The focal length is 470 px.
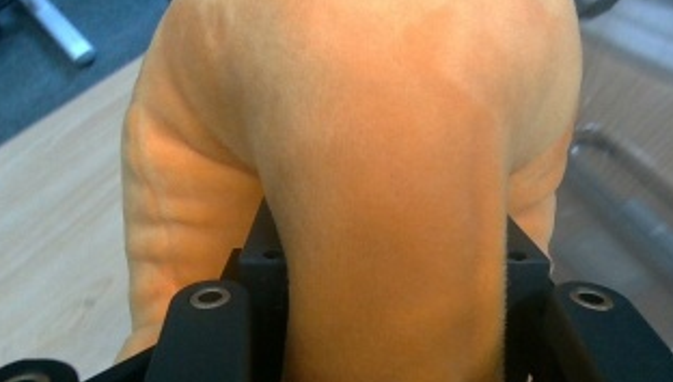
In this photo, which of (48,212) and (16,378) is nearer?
(16,378)

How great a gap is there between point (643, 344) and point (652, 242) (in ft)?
0.985

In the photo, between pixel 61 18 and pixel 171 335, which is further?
pixel 61 18

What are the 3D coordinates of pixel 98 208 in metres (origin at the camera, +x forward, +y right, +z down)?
(0.379, -0.195, 0.014)

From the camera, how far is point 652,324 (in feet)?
0.932

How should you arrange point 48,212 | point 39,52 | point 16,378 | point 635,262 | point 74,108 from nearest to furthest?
point 16,378 → point 635,262 → point 48,212 → point 74,108 → point 39,52

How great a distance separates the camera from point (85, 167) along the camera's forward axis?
40.5cm

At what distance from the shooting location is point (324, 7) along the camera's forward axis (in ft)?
0.251

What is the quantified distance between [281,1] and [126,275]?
316 mm

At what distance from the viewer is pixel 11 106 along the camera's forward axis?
57.15 inches

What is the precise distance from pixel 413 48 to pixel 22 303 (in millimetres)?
378

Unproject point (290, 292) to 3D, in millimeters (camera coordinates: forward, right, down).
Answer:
(80, -8, 17)

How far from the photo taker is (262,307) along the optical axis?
0.269 ft

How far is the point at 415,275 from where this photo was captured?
7.1 cm

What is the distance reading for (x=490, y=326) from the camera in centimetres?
7.3

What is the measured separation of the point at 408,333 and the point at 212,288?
0.033m

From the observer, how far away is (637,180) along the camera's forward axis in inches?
13.28
